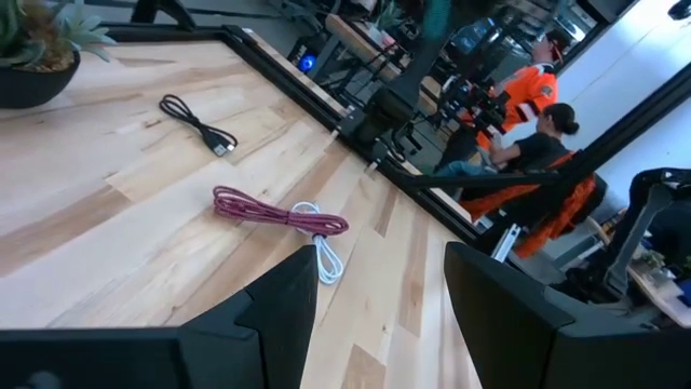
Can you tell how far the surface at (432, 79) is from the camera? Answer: Somewhere near 231.5cm.
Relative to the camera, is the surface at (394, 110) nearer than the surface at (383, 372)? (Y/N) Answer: N
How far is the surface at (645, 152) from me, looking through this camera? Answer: I'd estimate 339.5cm.
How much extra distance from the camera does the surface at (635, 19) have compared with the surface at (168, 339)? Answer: About 339.7cm further away.
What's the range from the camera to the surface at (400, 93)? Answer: About 68.3cm from the camera.
